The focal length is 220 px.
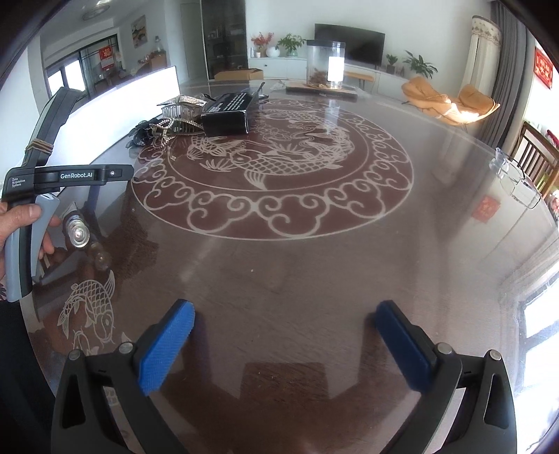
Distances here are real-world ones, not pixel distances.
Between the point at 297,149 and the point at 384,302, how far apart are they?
0.182 m

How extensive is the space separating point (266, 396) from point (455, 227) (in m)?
0.205

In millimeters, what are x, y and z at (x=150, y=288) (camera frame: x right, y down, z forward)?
(-89, 33, 122)

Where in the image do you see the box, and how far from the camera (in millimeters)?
[227, 115], 223 millimeters

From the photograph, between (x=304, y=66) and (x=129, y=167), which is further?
(x=304, y=66)

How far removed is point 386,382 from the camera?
8.8 centimetres

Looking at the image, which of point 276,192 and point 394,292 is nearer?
point 394,292

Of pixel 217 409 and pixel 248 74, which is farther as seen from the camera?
pixel 248 74

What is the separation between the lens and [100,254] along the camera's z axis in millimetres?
138

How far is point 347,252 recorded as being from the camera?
0.459 feet

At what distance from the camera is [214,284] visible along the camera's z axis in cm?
12.6

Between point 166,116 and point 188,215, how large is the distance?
0.742ft

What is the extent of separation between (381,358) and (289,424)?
0.060m

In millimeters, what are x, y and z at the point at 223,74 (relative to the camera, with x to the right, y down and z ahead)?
(-825, -2270, 2229)

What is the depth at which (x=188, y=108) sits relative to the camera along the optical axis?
0.787ft

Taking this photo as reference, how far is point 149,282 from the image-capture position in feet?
0.410

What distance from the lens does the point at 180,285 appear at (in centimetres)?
12.5

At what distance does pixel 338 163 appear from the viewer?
0.204 metres
